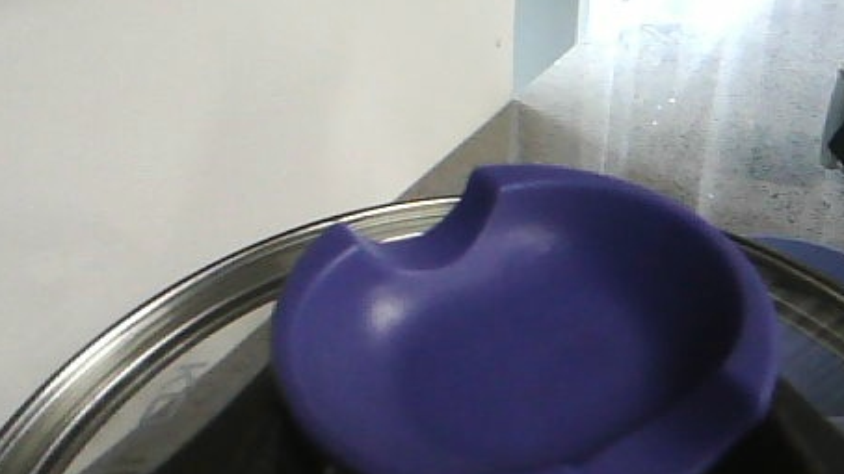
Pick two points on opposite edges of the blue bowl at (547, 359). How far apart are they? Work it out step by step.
Actual size ≈ 5.8 cm
Edge pixels: (274, 345), (774, 345)
Apparent size = 774 − 274 = 500 px
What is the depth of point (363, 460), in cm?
9.4
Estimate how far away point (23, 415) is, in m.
0.15
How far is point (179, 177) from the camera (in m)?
0.44
